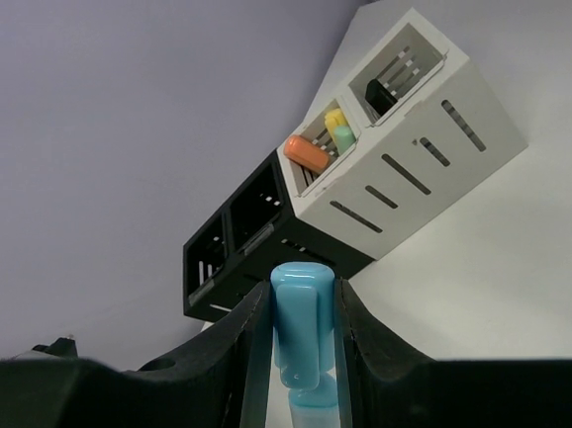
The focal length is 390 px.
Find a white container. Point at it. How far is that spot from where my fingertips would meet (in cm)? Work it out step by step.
Where the fingertips would meet: at (304, 290), depth ≈ 14.9 cm
White container: at (417, 157), depth ≈ 33.9 cm
Forward = object depth − fingertip depth = 33.9 − 14.9 = 19.0 cm
Right of the fingertips ≈ 9.1 cm
Down from the fingertips ≈ -9.1 cm
Straight-line distance = √(forward² + right² + down²) = √(19.0² + 9.1² + (-9.1)²) = 22.9 cm
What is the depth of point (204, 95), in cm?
59.1
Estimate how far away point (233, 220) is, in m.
0.439
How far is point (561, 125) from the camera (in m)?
0.348
